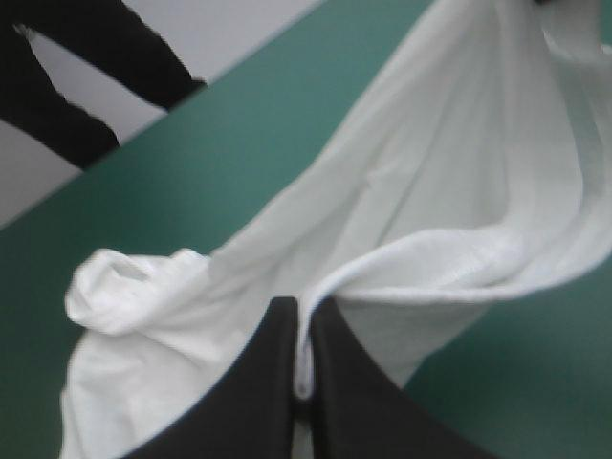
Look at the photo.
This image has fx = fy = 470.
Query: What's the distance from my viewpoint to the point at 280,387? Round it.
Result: 0.08 meters
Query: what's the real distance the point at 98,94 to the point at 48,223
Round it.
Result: 1.48 meters
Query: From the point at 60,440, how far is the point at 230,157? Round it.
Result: 0.33 meters
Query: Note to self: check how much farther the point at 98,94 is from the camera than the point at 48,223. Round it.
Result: 1.32 meters
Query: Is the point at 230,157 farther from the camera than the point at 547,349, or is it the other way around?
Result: the point at 230,157
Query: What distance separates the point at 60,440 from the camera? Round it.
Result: 0.44 meters
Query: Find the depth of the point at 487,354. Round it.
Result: 0.39 meters
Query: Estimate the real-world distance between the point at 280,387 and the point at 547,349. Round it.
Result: 0.37 meters
